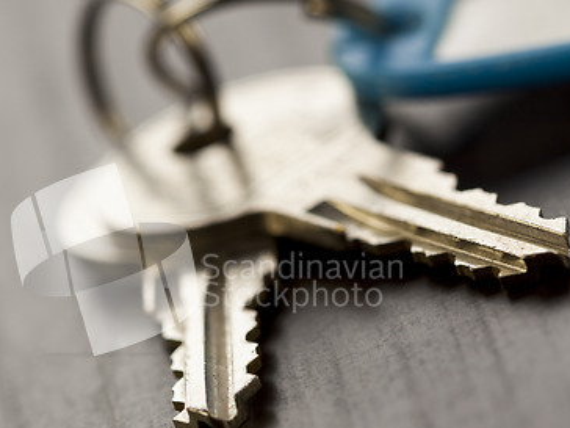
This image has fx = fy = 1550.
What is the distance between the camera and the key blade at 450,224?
140mm
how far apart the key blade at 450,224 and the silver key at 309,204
16mm
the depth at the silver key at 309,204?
150mm
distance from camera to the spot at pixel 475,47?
154mm
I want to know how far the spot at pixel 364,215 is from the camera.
146mm
